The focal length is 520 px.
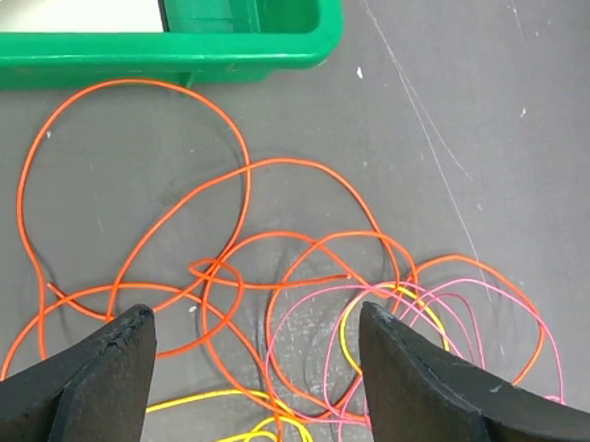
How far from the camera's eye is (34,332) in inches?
8.63

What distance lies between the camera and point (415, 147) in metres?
0.304

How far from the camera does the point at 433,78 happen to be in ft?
1.034

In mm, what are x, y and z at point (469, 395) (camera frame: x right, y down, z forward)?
(28, 28, 82)

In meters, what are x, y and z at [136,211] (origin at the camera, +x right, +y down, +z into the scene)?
(-0.077, -0.005, 0.243)

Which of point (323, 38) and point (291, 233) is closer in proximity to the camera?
point (323, 38)

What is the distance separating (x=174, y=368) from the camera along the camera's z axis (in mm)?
239

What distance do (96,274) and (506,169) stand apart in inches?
9.67

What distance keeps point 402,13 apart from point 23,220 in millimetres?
239

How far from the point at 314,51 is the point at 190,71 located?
0.170 ft

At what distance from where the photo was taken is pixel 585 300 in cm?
33.5

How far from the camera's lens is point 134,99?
25.0cm

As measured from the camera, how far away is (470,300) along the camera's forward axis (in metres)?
0.304

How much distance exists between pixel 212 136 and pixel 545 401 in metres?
0.210

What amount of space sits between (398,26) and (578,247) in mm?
179

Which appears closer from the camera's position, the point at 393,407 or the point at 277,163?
the point at 393,407

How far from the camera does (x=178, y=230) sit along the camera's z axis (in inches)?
9.80

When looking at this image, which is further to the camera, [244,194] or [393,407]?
[244,194]

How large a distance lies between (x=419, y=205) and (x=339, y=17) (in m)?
0.120

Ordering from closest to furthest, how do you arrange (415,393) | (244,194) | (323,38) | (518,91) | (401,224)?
(415,393) < (323,38) < (244,194) < (401,224) < (518,91)

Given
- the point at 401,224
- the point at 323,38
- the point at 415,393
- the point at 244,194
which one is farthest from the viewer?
the point at 401,224

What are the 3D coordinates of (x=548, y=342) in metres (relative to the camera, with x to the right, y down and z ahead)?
(0.153, 0.074, 0.320)

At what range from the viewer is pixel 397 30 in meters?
0.310
